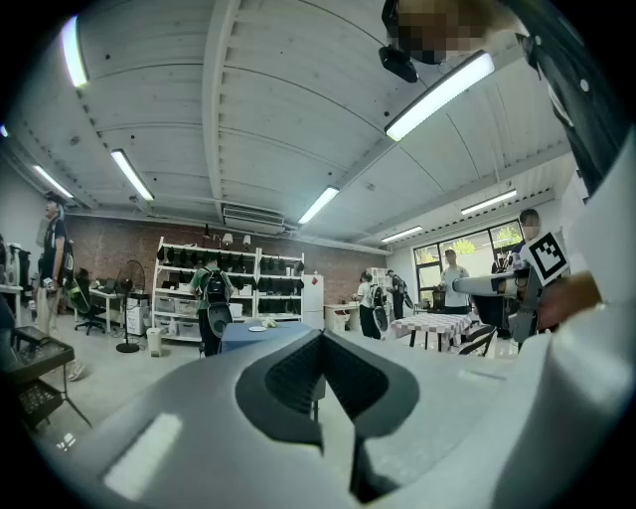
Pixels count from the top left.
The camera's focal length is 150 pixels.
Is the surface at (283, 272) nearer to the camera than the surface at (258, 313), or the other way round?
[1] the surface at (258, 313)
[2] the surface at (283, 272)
1
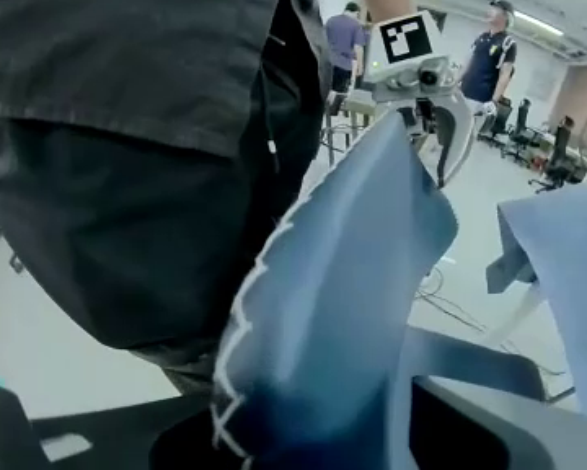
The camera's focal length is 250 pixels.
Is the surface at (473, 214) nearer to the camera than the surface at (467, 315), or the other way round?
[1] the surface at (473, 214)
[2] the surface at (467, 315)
2
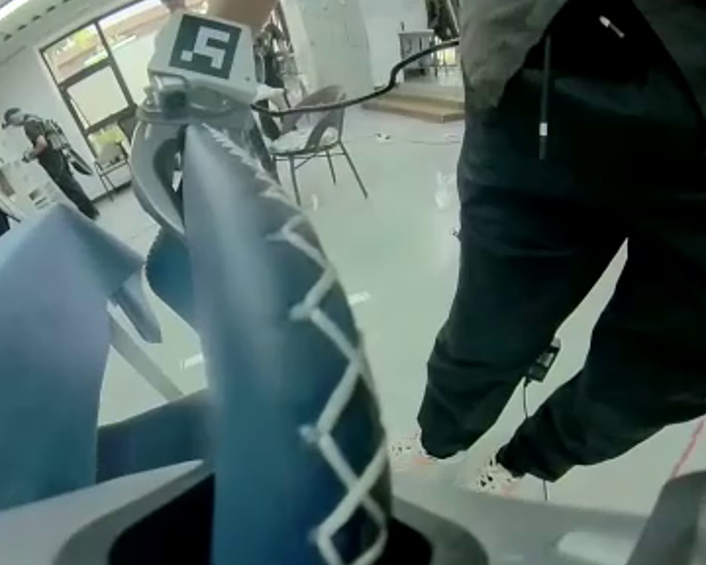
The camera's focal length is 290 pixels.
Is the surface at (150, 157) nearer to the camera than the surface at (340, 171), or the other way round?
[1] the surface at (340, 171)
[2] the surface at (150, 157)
2
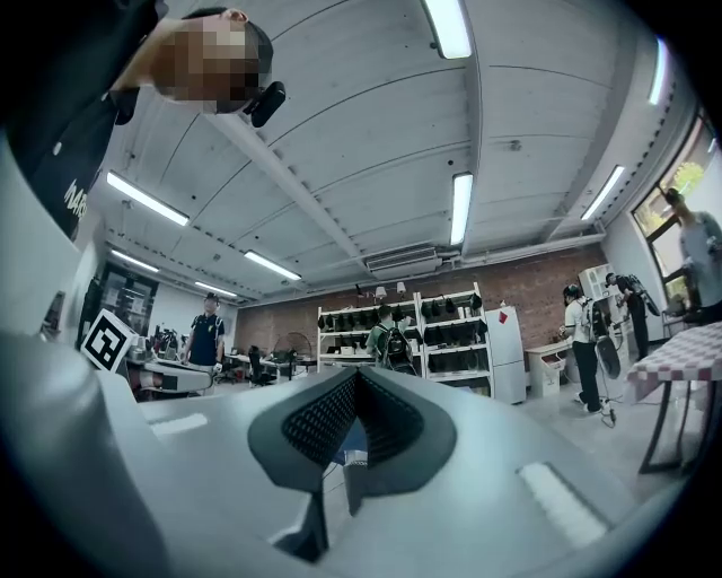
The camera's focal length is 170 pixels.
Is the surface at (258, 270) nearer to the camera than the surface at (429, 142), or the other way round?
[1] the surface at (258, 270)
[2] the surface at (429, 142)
2
